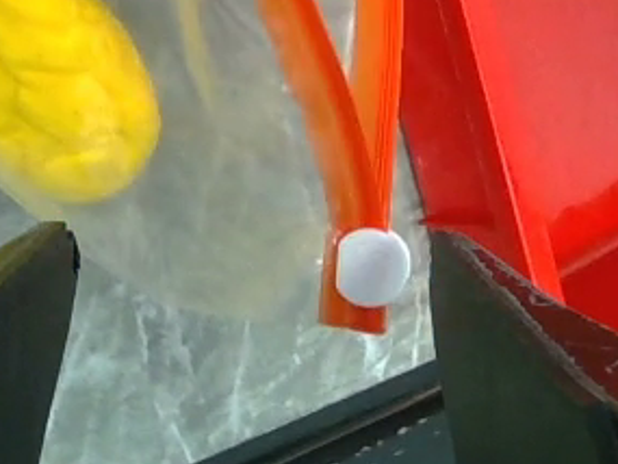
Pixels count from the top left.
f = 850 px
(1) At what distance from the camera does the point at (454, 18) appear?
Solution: I'd say 0.293 metres.
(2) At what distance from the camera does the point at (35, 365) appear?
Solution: I'd say 0.129 metres.
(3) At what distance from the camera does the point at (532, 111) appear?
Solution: I'd say 0.406 metres.
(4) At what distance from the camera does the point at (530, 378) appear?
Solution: I'd say 0.094 metres.
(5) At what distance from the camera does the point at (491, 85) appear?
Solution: I'd say 0.294 metres.
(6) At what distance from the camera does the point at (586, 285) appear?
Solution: I'd say 0.407 metres.
